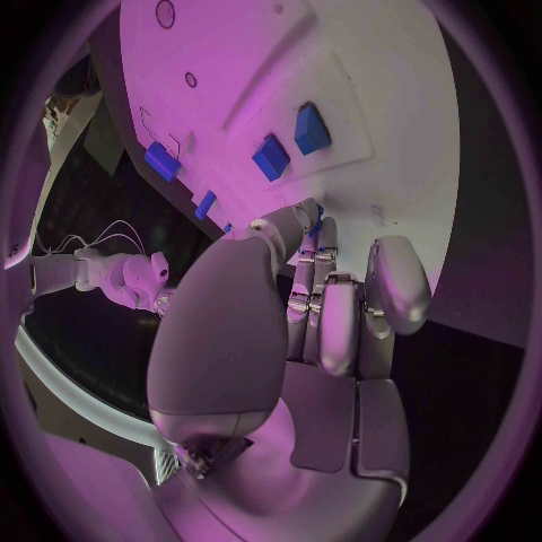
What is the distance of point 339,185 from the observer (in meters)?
0.104

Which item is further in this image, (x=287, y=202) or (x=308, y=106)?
(x=287, y=202)

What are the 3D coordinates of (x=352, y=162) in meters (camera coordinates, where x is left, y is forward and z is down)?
(-0.052, 0.082, -0.057)

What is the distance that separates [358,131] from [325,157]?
0.027 metres

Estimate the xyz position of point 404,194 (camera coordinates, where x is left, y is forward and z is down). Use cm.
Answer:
(-8.7, 7.4, -4.1)

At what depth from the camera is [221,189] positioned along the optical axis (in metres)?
0.199

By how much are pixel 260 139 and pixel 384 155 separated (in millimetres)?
85

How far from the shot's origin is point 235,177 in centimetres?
17.1

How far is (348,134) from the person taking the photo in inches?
2.59

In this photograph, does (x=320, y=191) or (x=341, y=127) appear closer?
(x=341, y=127)

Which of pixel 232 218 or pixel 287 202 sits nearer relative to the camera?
pixel 287 202

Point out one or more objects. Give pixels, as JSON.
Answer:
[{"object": "board", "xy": [384, 79]}]

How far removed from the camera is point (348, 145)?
0.231 ft

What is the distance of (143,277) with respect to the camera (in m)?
0.289

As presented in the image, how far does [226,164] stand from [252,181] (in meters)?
0.043

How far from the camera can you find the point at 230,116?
0.314 ft

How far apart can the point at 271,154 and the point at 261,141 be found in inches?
0.75

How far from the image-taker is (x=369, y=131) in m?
0.061
